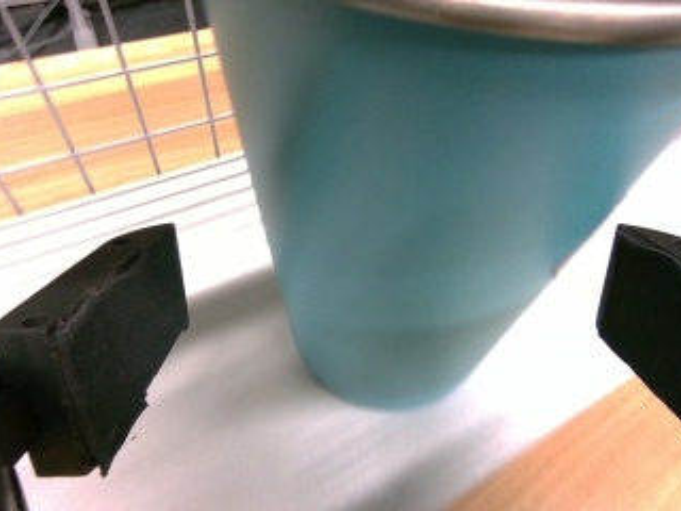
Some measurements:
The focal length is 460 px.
Pixel x=437, y=243 and the white liner near x=260, y=448 differ in depth, and the closer of them is pixel x=437, y=243.
Of pixel x=269, y=333 and pixel x=467, y=473, the camera is farther from pixel x=269, y=333.
The distance between the camera and pixel x=390, y=267 comes out to 8.0 cm.
Measured from the camera, the closer of pixel x=1, y=143 and pixel x=403, y=407 is pixel x=403, y=407.
The range from the camera to pixel x=62, y=165 is 22.6 cm.
